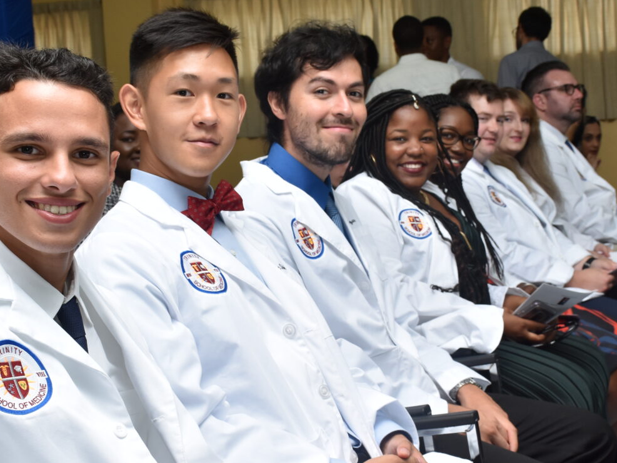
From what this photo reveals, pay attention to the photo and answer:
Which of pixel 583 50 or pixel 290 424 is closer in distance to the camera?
pixel 290 424

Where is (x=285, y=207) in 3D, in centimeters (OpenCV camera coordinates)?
(-5, -5, 205)

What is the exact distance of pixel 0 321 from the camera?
1.08 m

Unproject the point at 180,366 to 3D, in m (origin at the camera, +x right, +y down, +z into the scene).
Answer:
(-0.20, 0.21, 1.41)

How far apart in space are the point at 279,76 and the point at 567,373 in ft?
3.72

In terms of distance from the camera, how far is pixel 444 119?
309cm

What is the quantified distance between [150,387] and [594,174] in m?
3.66

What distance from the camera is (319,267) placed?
6.59 ft

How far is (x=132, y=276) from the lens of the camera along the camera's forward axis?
4.77 feet

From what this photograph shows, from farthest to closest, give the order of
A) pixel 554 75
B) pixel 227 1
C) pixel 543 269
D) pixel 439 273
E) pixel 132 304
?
pixel 227 1 → pixel 554 75 → pixel 543 269 → pixel 439 273 → pixel 132 304

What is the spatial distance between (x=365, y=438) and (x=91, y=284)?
641 mm

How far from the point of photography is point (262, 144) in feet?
22.5

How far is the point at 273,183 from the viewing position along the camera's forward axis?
2092 millimetres

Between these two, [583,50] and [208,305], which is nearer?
[208,305]

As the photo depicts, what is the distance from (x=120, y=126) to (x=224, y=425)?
1877 millimetres

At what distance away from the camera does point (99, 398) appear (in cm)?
114

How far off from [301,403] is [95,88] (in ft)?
2.13

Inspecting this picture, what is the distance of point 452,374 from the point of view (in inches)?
87.1

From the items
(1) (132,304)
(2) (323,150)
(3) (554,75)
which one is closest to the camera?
(1) (132,304)

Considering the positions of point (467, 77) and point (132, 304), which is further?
point (467, 77)

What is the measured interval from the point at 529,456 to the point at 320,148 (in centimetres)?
89

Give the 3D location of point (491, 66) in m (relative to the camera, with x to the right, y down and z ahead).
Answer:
(1.25, -1.13, 6.22)

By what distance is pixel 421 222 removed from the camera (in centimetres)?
263
